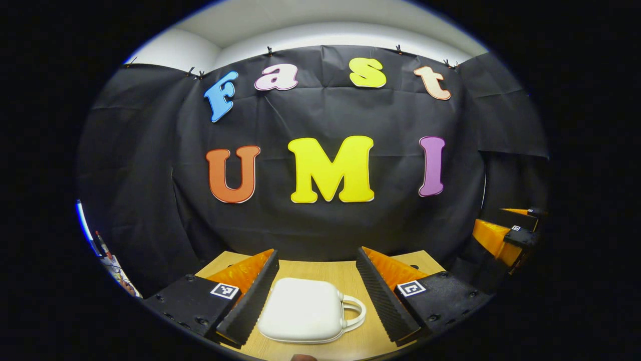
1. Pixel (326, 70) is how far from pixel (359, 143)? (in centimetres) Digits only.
44.0
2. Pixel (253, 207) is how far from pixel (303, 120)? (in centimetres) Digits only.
47.1
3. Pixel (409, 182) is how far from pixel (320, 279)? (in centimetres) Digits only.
56.7
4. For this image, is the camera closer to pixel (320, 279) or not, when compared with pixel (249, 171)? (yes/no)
yes
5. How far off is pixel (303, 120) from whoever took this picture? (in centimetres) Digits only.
60.5
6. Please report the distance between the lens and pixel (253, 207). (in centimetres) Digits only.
64.1
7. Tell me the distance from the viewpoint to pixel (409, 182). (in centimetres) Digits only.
57.9
